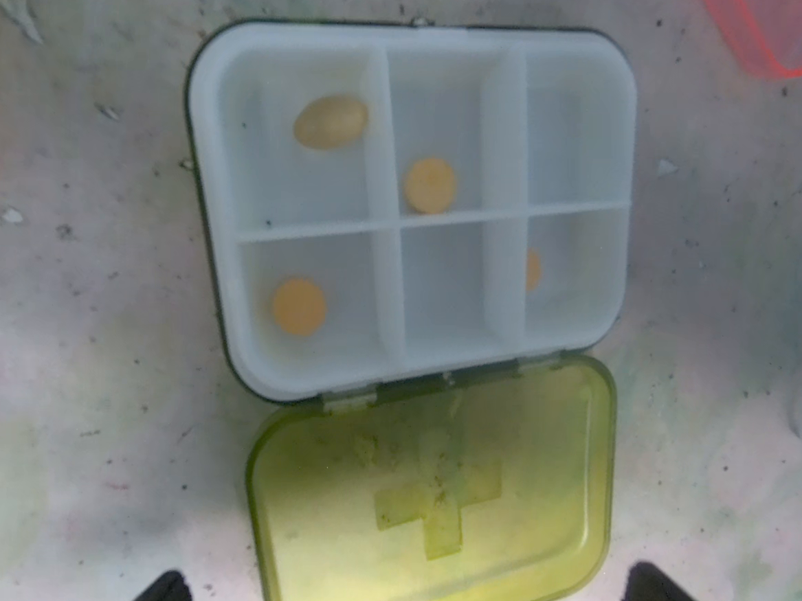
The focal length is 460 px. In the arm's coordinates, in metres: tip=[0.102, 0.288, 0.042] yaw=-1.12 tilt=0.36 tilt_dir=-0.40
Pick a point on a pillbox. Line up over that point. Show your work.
Pillbox: pixel (416, 202)
Where the gripper would land: (368, 499)
Gap right in the picture ≈ 0.010 m
Gap up in the picture ≈ 0.071 m
Picture right, in the arm's axes = (cos(yaw), sin(yaw)) = (cos(-1.12), sin(-1.12)) = (0.436, -0.900)
Picture up, in the arm's axes = (-sin(yaw), cos(yaw)) = (0.900, 0.436)
Move = gap right × picture right + gap up × picture up = 0.010 × (0.436, -0.900) + 0.071 × (0.900, 0.436) = (0.068, 0.022) m
Goal = tip + move = (0.102, 0.288) + (0.068, 0.022) = (0.170, 0.310) m
Distance to move = √(0.068² + 0.022²) = 0.071 m
Already lined up (within 0.02 m)? 0.071 ≥ 0.02, so no
